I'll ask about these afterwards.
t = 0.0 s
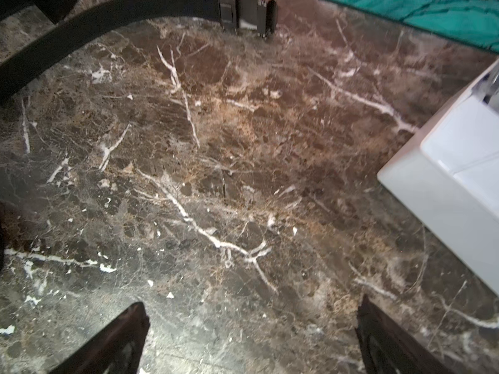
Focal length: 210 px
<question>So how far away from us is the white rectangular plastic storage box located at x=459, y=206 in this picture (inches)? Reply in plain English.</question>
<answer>From the viewpoint of this photo, the white rectangular plastic storage box located at x=459, y=206 is 7.7 in away.</answer>
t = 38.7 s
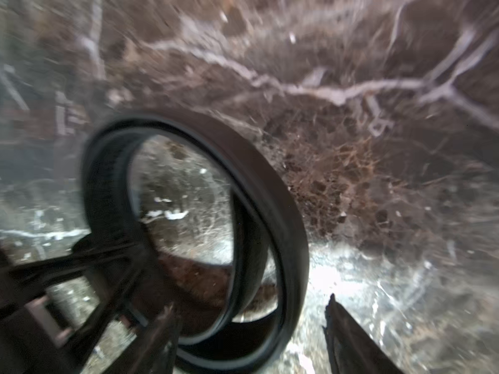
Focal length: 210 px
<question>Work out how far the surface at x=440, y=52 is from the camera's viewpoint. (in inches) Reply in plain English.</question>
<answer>The surface at x=440, y=52 lies at roughly 3.9 in from the camera.</answer>
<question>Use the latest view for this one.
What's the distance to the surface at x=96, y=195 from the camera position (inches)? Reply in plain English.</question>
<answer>The surface at x=96, y=195 sits 5.9 in from the camera.</answer>
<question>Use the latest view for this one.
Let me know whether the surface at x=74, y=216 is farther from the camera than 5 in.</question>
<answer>yes</answer>
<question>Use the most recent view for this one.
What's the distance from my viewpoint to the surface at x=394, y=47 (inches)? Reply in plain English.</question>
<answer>The distance from the camera to the surface at x=394, y=47 is 4.1 in.</answer>
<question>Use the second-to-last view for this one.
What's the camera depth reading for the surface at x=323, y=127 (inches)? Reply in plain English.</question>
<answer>The camera depth at the surface at x=323, y=127 is 11.0 in.</answer>
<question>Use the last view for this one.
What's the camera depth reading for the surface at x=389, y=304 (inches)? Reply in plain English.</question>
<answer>The surface at x=389, y=304 lies at roughly 4.9 in from the camera.</answer>
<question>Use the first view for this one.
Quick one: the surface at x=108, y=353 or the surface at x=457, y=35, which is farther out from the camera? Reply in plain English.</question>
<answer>Given the surface at x=457, y=35 and the surface at x=108, y=353, the farther one from the lens is the surface at x=457, y=35.</answer>
